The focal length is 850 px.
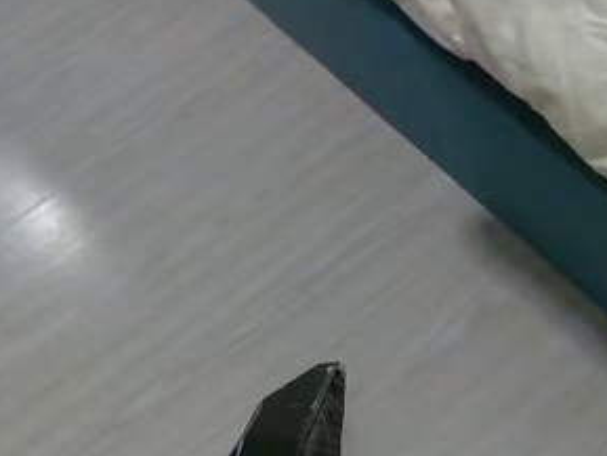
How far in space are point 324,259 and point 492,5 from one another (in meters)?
0.452

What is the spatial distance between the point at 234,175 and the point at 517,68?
55.1 cm

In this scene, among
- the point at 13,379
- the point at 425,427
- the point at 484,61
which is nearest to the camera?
the point at 484,61

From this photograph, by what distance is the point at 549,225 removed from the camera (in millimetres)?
752

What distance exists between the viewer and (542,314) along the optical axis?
800 millimetres

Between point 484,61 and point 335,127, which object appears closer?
point 484,61

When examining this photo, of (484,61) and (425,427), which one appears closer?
(484,61)

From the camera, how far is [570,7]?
45.6cm

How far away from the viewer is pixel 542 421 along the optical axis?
0.743 metres

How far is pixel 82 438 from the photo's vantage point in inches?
34.25

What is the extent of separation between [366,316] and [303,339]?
6.7cm

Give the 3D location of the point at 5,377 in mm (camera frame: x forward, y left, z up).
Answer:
(934, 304, -157)

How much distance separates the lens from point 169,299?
93.1 centimetres

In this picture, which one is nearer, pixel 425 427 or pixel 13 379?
pixel 425 427

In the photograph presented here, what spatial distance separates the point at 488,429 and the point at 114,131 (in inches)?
23.31

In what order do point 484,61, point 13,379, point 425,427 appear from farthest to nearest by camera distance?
point 13,379 → point 425,427 → point 484,61

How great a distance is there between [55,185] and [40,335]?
199 mm

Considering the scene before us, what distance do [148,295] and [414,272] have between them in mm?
287

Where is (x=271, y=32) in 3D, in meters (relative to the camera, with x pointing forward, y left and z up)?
(1.106, 0.035, 0.241)

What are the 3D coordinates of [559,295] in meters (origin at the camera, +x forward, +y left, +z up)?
(0.806, -0.248, -0.066)

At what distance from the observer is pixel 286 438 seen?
0.089 m

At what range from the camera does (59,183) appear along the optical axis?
106.6 centimetres

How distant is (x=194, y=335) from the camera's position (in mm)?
898
